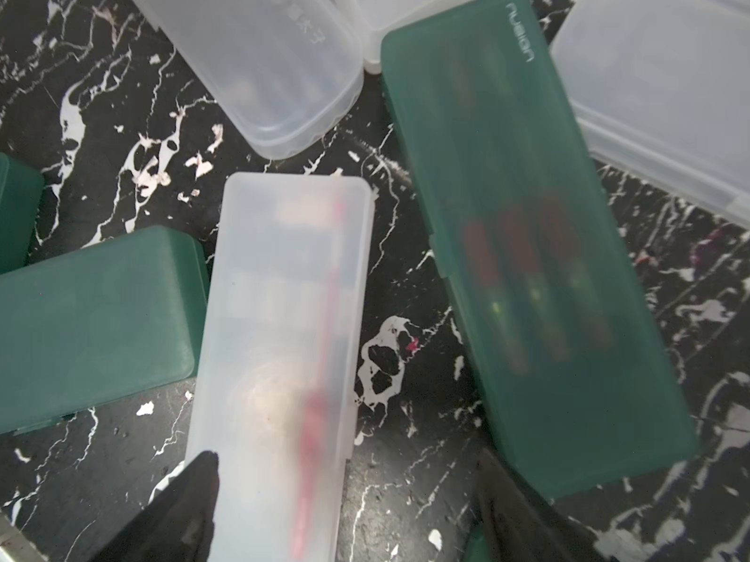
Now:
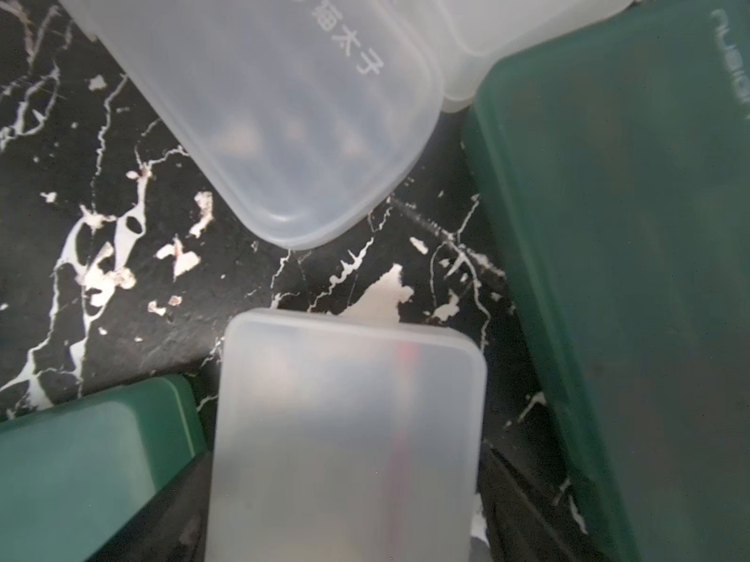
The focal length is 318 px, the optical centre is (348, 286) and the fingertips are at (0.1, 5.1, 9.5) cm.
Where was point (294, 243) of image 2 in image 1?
[272, 145]
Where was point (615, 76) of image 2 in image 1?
[458, 40]
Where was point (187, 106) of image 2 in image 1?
[211, 66]
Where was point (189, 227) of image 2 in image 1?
[207, 146]
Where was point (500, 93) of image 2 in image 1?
[390, 49]
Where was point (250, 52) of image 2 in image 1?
[249, 36]
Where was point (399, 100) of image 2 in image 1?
[335, 58]
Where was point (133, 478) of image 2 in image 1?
[166, 282]
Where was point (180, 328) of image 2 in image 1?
[197, 210]
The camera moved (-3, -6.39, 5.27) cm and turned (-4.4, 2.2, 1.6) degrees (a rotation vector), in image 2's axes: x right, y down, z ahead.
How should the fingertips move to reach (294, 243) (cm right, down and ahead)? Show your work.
In image 1: (272, 145)
Lens distortion: small, but non-square pixels can throw off triangulation
Estimated depth ≈ 10.4 cm
Right of the camera = (x − centre x) × depth / focal length = (294 − 348) × 10.4 / 318 = -1.8 cm
Down from the camera = (y − centre y) × depth / focal length = (243 − 286) × 10.4 / 318 = -1.4 cm
From the fingertips = (right, down, depth) − fingertips = (-1.8, -1.4, 10.4) − (0.1, 5.1, 9.5) = (-1.9, -6.5, 0.9) cm
Between the fingers? no
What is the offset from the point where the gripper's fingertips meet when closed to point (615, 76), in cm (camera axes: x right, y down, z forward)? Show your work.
In image 1: (458, 40)
Lens distortion: small
With the camera's turn undone = (458, 40) rotated by (4.4, -2.2, -1.6) degrees = (444, -1)
Disparity in x = 444 − 615 = -171 px
Pixels from centre = 444 − 348 = 96 px
Depth = (focal length × move right − pixels from centre × move ahead) / disparity = (318 × (-3) − 96 × 5.27) / (-171) = (-954 − 505.92) / (-171) = -1459.92 / (-171) = 8.5 cm
Right of the camera ≈ 7.2 cm
Down from the camera ≈ -5.3 cm
From the fingertips = (right, down, depth) − fingertips = (7.2, -5.3, 8.5) − (0.1, 5.1, 9.5) = (7.1, -10.4, -1.0) cm
Between the fingers? no
